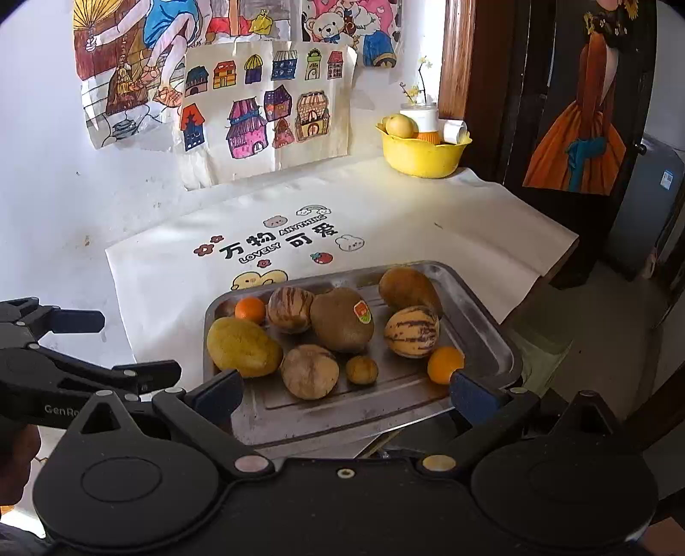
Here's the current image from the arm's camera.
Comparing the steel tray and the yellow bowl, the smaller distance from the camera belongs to the steel tray.
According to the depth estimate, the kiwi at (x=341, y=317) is 29.1 cm from the camera.
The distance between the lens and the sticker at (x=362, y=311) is 29.6 cm.
